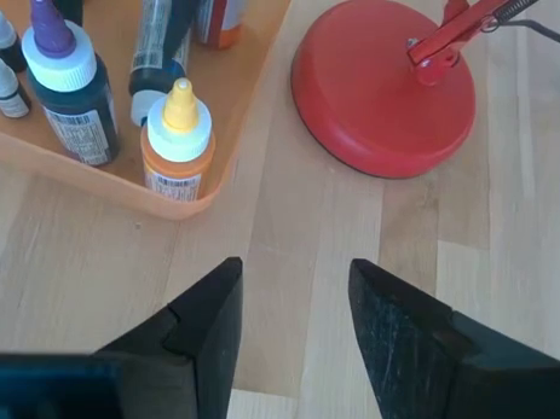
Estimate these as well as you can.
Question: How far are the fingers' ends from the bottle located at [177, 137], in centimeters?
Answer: Something like 8.9 cm.

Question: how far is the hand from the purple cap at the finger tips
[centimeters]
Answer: About 13.7 cm from the purple cap.

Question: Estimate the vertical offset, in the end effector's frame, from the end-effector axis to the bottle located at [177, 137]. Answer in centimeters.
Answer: It's 2.9 cm up.

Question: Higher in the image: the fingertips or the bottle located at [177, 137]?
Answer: The bottle located at [177, 137] is higher in the image.

